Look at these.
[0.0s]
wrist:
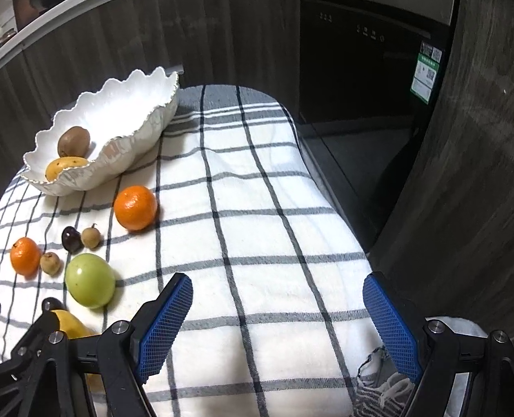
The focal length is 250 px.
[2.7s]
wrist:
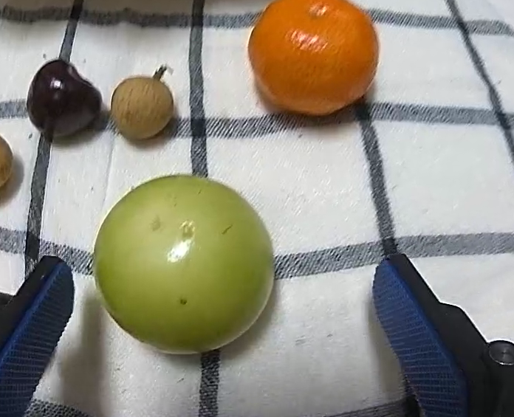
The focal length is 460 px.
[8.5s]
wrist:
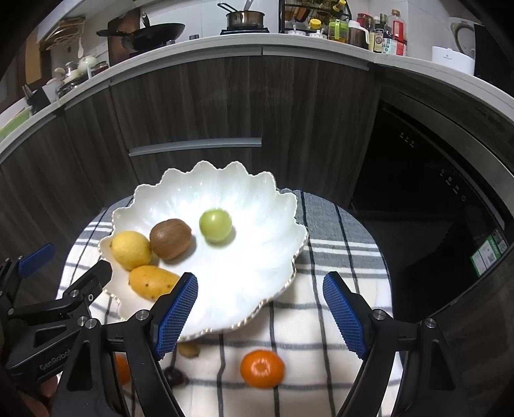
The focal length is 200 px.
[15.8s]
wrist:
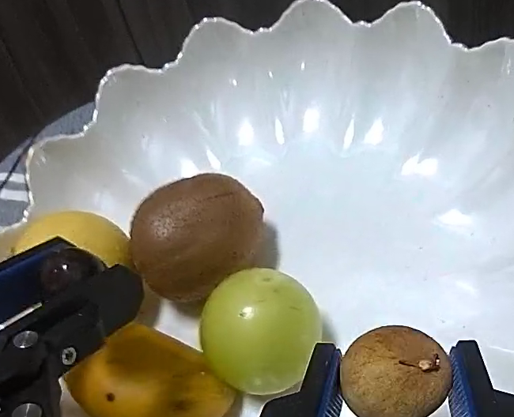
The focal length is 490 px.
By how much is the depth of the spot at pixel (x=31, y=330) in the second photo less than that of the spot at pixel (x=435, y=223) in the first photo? 233 mm
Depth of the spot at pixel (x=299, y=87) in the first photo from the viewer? 859 mm
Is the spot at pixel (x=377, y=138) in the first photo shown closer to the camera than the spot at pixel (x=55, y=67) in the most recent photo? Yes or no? Yes
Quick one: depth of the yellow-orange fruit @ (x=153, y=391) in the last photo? 175 mm
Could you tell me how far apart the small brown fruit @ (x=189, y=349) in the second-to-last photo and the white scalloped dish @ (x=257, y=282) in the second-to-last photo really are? 120 mm
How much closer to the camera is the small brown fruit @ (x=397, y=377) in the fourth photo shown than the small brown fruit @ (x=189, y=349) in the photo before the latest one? 76 mm
